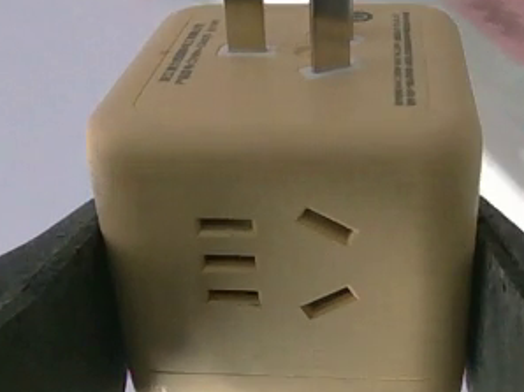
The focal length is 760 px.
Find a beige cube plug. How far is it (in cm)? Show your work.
Pixel: (285, 176)
Edges: (92, 170), (477, 184)
Apparent span = sqrt((477 - 92)^2 + (184 - 170)^2) = 385 px
True span ≈ 5.4 cm
Distance = focal length * true span / apparent span = 760 * 5.4 / 385 = 10.7 cm
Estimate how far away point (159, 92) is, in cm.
11.3
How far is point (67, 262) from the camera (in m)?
0.101
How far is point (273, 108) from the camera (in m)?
0.108
